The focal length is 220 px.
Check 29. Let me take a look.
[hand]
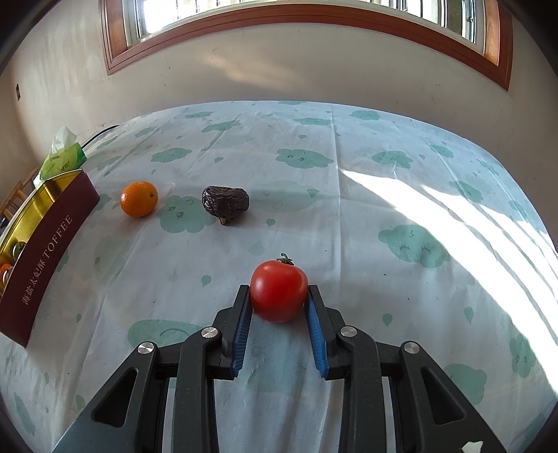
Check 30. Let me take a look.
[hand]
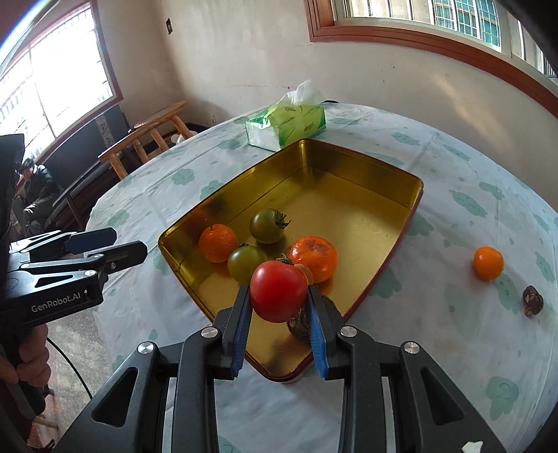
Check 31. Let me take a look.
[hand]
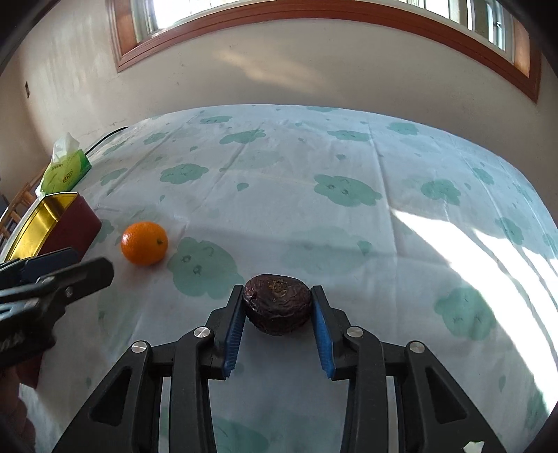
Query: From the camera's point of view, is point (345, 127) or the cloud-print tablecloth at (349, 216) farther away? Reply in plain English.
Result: That would be point (345, 127).
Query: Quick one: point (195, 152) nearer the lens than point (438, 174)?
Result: no
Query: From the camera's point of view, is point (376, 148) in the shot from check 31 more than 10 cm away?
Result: yes
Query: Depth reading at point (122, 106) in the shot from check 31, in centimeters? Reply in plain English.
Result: About 65.3 cm.
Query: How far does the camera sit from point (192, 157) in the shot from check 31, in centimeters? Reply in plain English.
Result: I'd say 25.7 cm.
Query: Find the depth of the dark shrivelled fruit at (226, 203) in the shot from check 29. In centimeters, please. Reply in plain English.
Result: Around 15.4 cm.
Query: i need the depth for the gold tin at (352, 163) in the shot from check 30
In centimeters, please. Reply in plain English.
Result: I'd say 24.9 cm.
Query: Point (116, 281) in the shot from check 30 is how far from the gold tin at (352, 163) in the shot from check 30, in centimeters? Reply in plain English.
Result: About 34.8 cm apart.
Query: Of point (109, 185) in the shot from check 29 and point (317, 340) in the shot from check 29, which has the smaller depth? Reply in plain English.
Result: Point (317, 340) in the shot from check 29, by the look of it.
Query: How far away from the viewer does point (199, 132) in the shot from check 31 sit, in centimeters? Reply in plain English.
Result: Roughly 31.5 cm from the viewpoint.
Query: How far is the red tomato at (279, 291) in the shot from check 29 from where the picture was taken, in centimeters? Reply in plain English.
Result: 10.3 cm or so.
